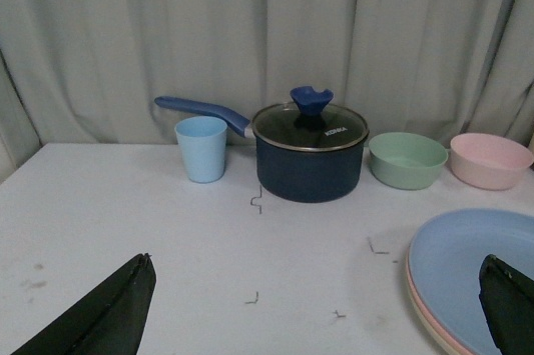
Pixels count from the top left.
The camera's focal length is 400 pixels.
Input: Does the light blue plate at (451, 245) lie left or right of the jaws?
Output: Right.
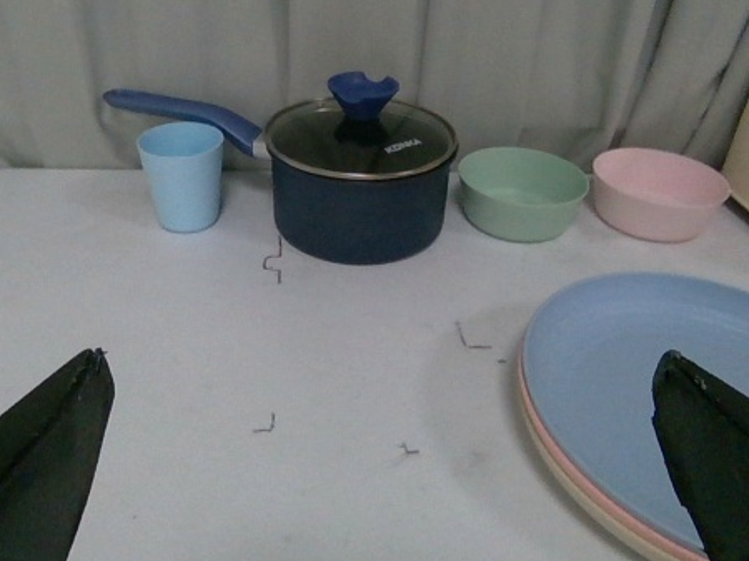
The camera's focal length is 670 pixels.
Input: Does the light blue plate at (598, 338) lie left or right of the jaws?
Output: Right.
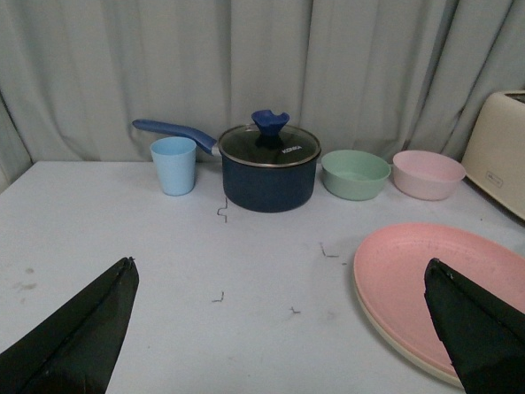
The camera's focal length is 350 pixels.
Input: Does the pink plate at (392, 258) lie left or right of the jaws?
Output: Right.
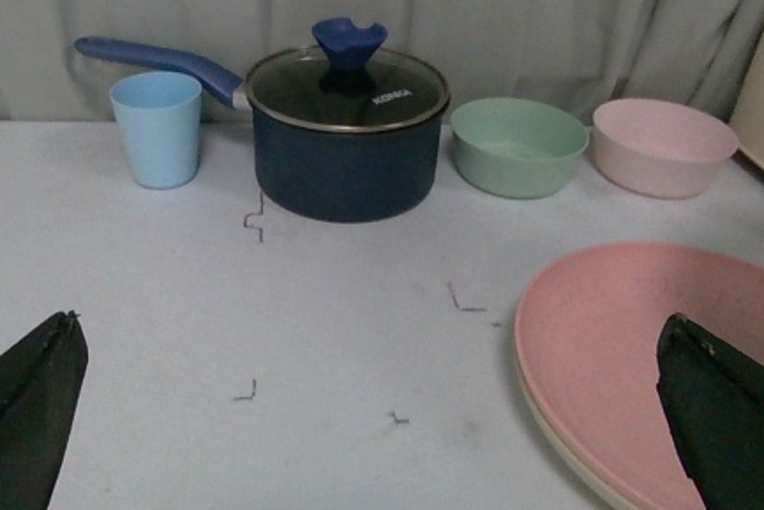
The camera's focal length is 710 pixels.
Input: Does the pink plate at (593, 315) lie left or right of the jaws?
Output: Right.
